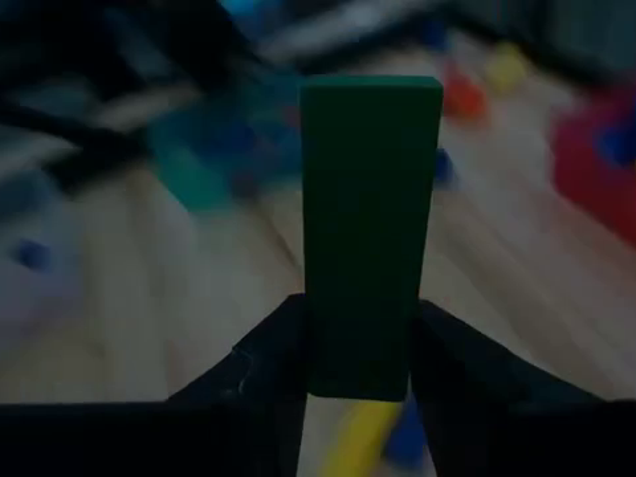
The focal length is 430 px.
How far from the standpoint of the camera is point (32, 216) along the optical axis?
1.680 feet

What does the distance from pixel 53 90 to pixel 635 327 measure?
0.938m

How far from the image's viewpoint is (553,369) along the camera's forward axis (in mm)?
293

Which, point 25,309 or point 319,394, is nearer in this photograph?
point 319,394

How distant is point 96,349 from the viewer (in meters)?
0.381

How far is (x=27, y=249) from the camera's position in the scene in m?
0.473

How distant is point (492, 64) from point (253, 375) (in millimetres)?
608

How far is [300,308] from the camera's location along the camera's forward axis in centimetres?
9.8

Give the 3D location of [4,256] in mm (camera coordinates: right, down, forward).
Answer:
(-350, 20, 477)

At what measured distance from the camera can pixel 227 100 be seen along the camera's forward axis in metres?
0.551

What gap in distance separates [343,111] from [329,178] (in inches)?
0.51

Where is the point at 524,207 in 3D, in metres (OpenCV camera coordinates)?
(0.189, -0.029, 0.393)

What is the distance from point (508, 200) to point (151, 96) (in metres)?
0.568

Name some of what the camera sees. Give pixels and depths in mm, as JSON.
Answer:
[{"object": "long green bar", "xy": [370, 231], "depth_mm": 88}]

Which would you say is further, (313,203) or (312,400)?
(312,400)

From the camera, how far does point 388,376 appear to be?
10.1 centimetres

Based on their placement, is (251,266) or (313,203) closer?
(313,203)

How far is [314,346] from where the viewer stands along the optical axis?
0.100 m
